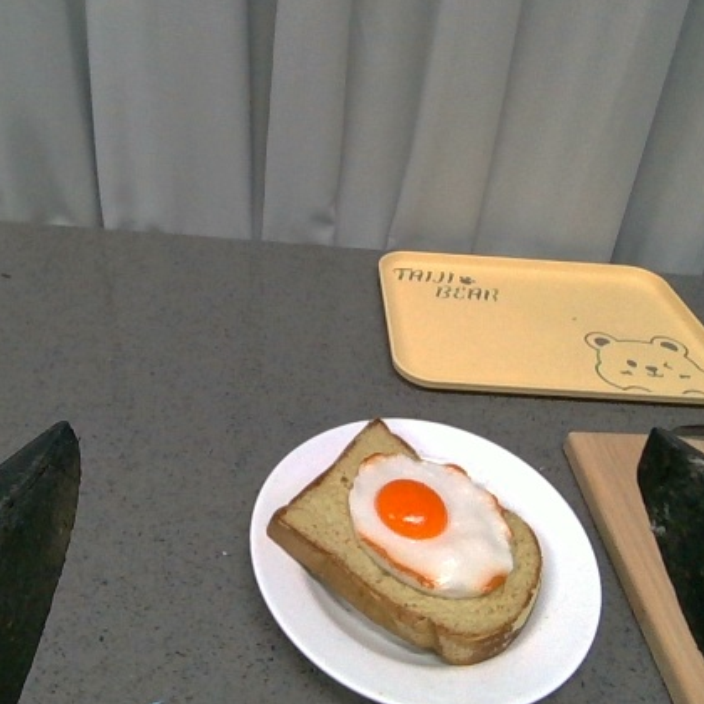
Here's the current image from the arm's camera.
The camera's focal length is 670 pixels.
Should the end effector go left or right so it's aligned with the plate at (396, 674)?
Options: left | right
right

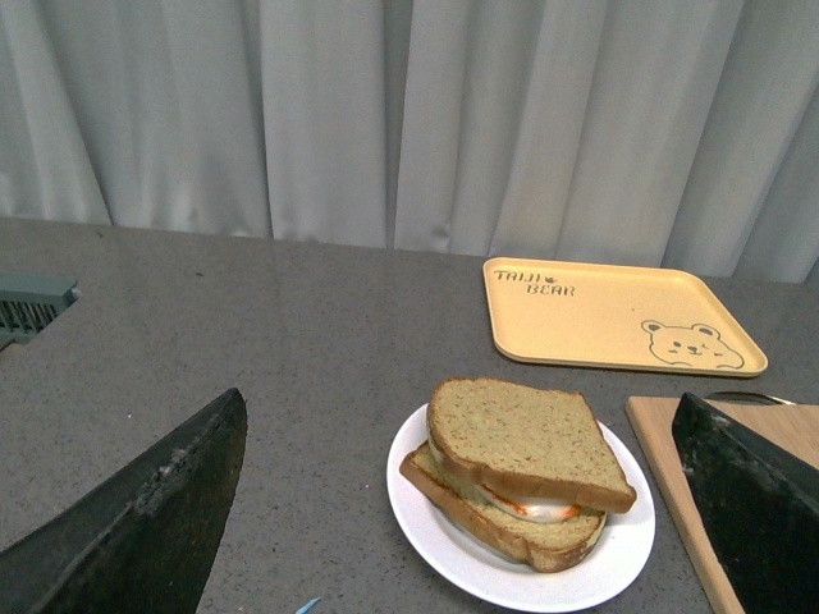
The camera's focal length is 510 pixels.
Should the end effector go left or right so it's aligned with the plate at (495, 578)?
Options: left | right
right

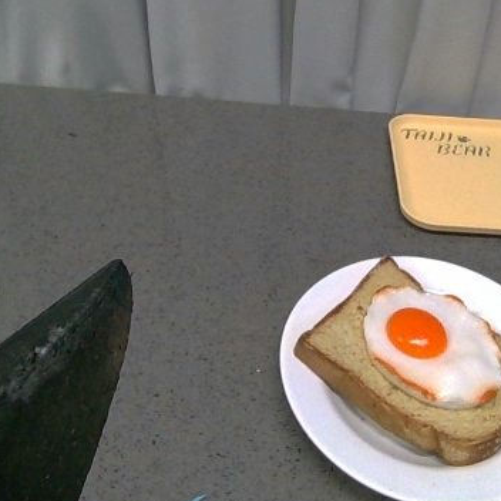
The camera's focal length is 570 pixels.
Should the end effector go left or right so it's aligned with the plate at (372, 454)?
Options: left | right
right

